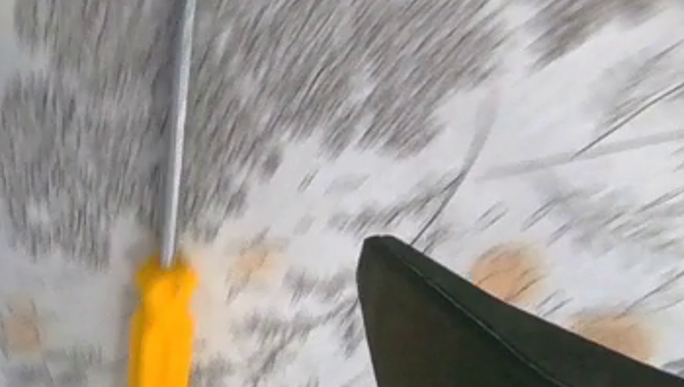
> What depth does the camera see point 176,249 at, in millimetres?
232 mm
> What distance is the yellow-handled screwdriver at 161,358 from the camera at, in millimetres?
236 mm
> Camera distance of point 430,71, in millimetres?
210 mm
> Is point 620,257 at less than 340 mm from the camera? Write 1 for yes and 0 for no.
1
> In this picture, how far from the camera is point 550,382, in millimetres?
88 mm
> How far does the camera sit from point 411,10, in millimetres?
201 mm
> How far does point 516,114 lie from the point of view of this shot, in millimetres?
218 mm
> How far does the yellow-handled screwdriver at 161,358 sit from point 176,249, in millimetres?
32 mm
